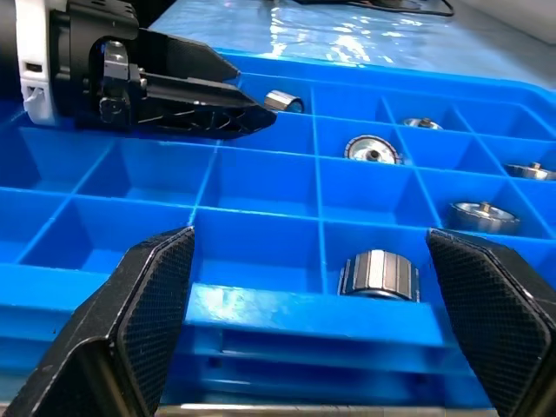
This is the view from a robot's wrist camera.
In this image, the point at column 366, row 109 is behind the point at column 372, row 294 by roughly 11.9 cm.
In this image, the point at column 418, row 199 is behind the point at column 28, row 58 by roughly 4.0 cm.
In this image, the point at column 261, row 175 is behind the point at column 80, row 81 by roughly 4.3 cm.
The point at column 365, row 241 appears at a camera distance of 14.6 cm.
